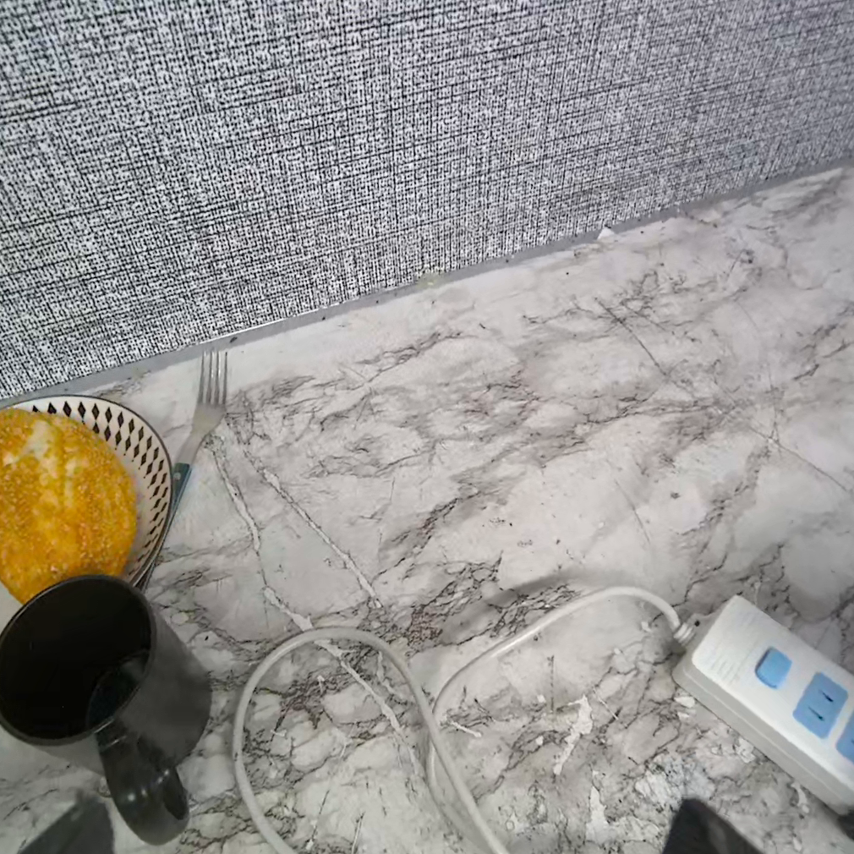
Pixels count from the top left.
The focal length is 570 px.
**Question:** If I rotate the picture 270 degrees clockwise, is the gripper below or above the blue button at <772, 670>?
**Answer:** below

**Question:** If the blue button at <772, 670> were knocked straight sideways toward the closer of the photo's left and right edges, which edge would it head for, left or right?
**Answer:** right

